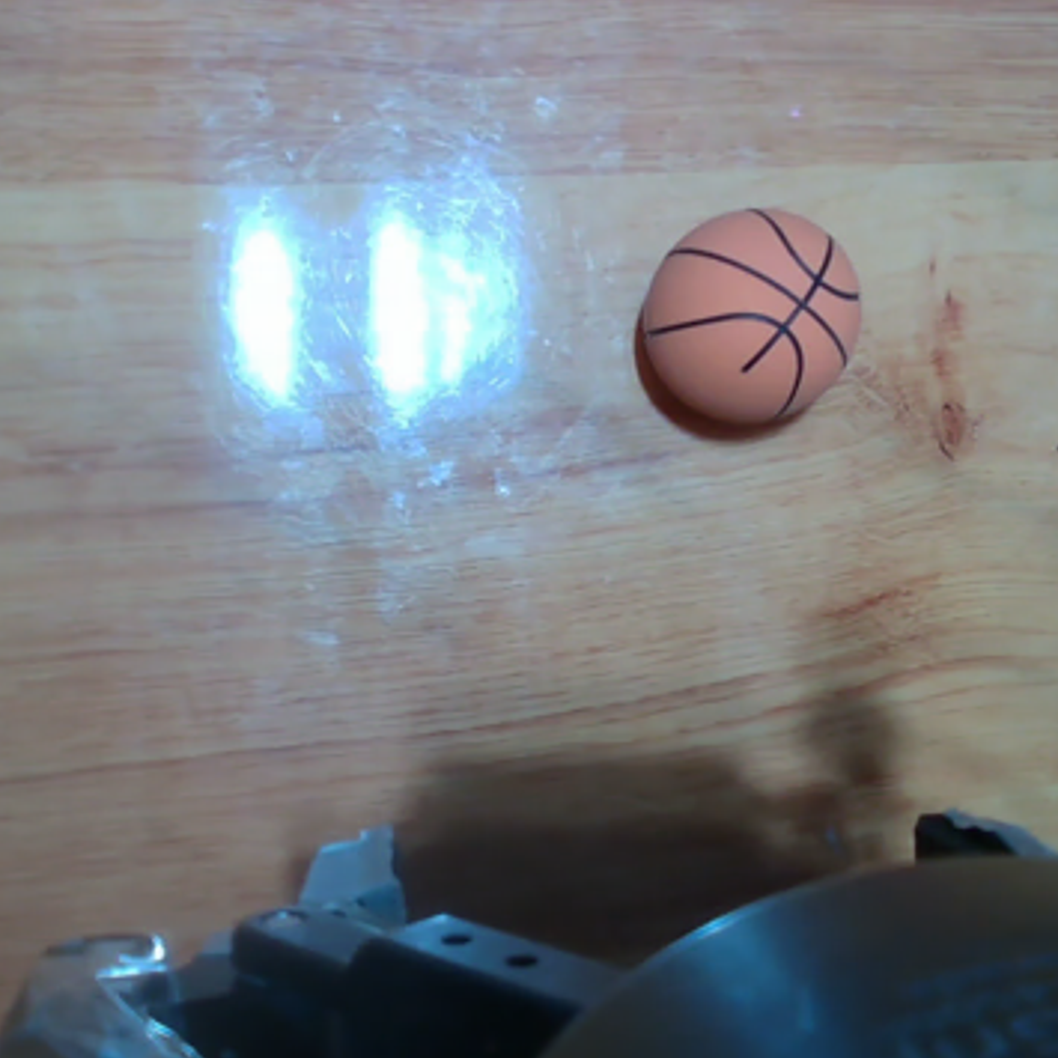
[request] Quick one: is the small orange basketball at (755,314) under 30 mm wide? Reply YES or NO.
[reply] NO
